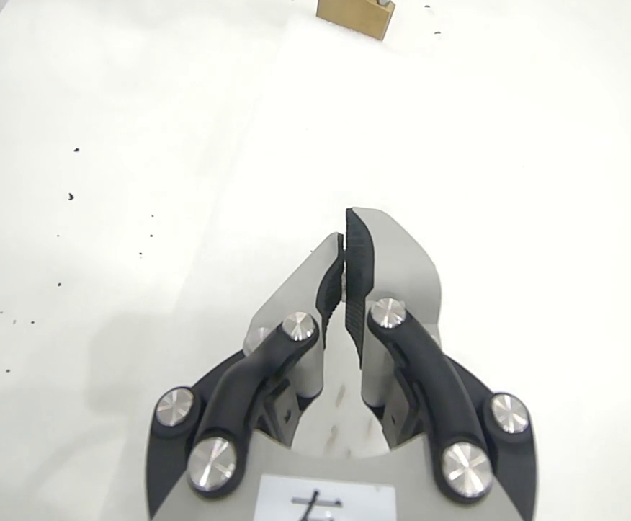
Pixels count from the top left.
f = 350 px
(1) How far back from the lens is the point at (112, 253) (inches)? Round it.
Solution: 6 inches
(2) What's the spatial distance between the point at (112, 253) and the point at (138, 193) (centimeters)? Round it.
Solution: 3 centimeters
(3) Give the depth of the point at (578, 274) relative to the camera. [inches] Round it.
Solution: 7 inches
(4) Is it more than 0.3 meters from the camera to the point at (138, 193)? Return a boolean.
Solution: false
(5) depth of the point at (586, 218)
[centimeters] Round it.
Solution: 19 centimeters
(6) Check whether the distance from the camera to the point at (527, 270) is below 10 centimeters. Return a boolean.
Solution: false
